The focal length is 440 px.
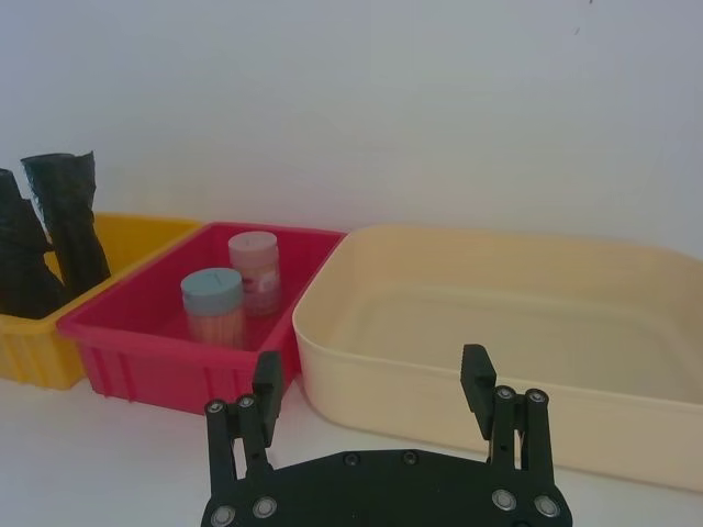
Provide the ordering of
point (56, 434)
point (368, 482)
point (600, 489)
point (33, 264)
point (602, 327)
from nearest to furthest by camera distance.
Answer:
point (368, 482), point (600, 489), point (56, 434), point (33, 264), point (602, 327)

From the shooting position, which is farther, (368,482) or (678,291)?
(678,291)

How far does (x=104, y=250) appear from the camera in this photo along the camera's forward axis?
0.577 meters

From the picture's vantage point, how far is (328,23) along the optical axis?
46.1 cm

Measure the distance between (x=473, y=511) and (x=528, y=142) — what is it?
441 mm

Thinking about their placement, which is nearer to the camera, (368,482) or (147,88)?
(368,482)

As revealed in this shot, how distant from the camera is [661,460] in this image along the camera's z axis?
263mm

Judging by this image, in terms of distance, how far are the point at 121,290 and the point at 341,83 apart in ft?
1.023

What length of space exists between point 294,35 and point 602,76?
321 millimetres

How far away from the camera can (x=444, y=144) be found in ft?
1.586

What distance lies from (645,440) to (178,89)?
56.9cm

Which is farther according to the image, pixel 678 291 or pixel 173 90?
pixel 173 90

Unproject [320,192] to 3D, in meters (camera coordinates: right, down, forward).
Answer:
(-0.039, -0.087, 0.538)

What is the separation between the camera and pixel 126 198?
1.975 ft

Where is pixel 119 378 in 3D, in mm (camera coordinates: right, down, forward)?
(-184, 91, 339)

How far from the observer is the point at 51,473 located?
291 mm

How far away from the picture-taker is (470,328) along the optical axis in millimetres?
445

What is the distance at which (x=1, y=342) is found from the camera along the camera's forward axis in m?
0.347

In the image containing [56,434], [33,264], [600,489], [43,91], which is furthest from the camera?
[43,91]

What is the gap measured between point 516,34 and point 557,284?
26.4 cm

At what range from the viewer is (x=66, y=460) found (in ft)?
0.986

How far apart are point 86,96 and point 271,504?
24.49 inches

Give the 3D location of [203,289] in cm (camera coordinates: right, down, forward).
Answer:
(-11.9, 2.1, 34.9)
